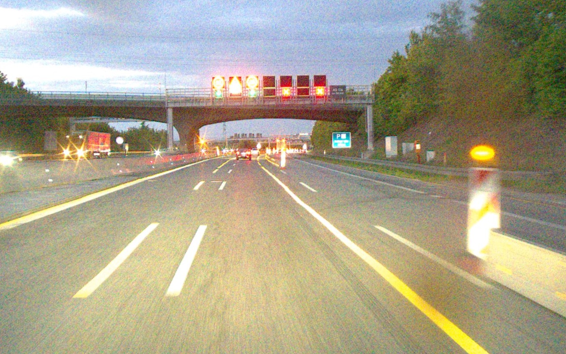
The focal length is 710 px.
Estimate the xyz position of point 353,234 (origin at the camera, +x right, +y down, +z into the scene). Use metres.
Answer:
(1.27, 0.99, 12.89)

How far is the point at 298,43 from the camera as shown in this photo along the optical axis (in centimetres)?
7469

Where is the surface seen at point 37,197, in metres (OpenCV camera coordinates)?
(-6.97, 0.56, 19.83)

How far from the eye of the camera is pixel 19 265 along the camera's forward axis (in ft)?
29.5

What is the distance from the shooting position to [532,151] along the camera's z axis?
35.9 metres

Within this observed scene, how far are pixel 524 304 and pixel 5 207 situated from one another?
12.8 meters

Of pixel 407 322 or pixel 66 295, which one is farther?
pixel 66 295

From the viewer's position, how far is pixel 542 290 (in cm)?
719

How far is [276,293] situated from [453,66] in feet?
183

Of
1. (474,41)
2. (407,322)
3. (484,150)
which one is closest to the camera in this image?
(407,322)

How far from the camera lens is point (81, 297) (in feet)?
23.8

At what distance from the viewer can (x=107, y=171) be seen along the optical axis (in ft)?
107

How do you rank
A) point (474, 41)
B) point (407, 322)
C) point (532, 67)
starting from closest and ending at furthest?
point (407, 322) → point (532, 67) → point (474, 41)

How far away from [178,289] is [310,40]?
2712 inches

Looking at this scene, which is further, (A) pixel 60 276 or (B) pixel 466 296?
(A) pixel 60 276

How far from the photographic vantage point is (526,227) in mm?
14495

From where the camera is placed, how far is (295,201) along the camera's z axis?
20764mm

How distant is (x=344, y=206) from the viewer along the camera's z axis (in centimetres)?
1879

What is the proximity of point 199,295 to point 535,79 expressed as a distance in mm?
36137

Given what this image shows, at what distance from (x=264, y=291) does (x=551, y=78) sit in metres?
34.3

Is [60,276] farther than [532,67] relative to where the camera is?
No

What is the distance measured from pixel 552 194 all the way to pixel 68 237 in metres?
16.5

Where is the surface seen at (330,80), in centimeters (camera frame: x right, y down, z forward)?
(503, -982, 7539)
